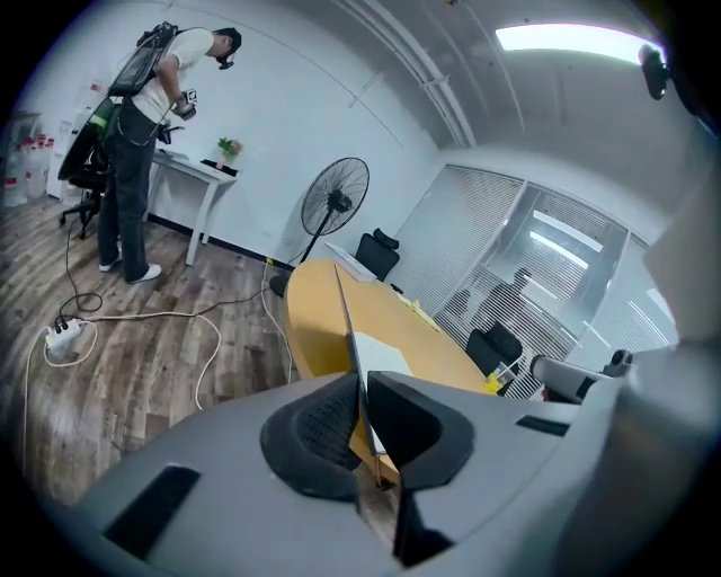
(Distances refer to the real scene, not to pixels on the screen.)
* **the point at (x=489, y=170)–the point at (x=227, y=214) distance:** 2.84 metres
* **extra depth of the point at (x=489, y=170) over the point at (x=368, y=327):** 0.98 metres
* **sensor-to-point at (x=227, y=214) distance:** 1.39 metres
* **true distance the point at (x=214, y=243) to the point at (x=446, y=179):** 2.83 metres
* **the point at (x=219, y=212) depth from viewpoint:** 1.33 metres
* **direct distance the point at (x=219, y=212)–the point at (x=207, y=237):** 0.29 metres
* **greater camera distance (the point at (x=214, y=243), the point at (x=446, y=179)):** the point at (x=446, y=179)
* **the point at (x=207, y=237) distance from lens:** 1.37 metres
